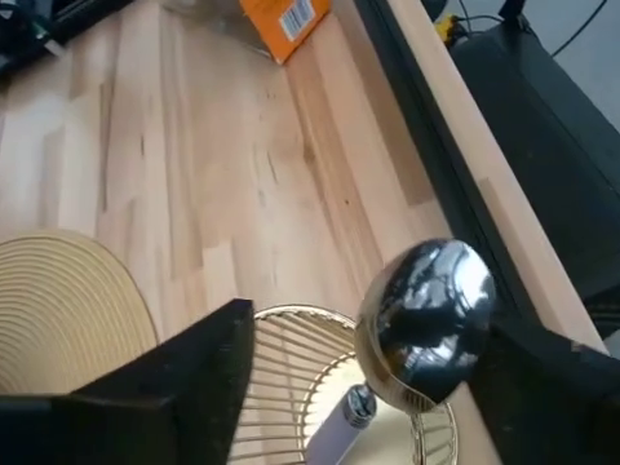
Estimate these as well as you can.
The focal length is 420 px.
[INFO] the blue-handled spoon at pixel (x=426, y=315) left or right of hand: Right
